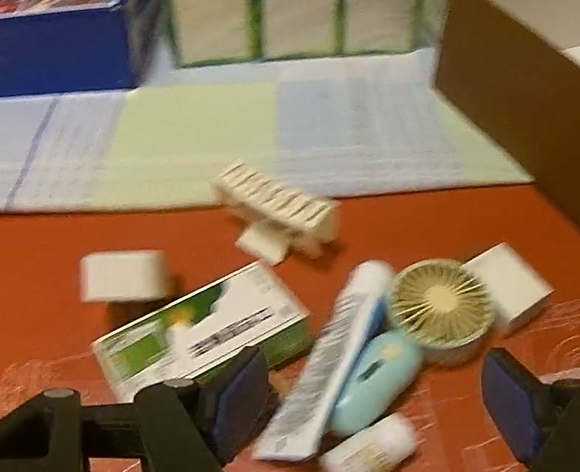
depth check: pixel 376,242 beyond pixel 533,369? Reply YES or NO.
YES
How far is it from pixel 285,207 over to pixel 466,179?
0.159 metres
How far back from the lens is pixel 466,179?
0.419 metres
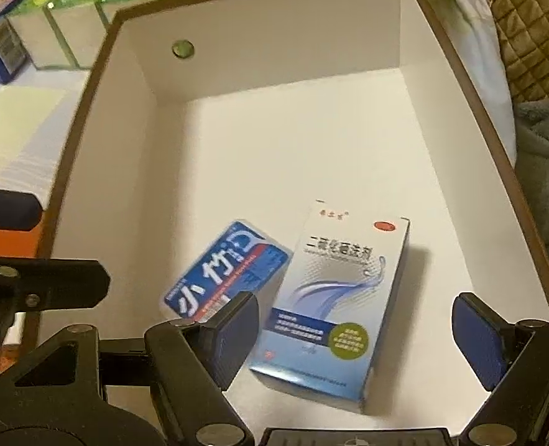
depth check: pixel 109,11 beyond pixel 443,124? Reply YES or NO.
YES
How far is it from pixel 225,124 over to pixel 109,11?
0.185 metres
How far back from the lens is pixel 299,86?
0.419 metres
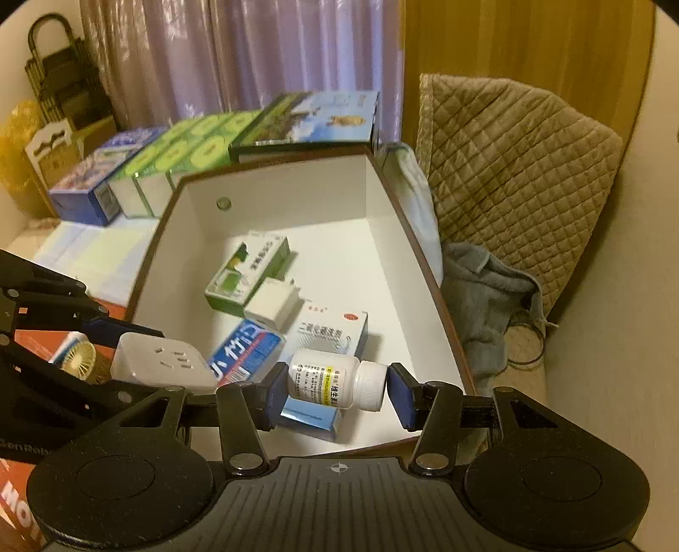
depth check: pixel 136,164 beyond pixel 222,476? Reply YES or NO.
YES
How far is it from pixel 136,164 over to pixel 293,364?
0.556 metres
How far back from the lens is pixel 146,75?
1.184 metres
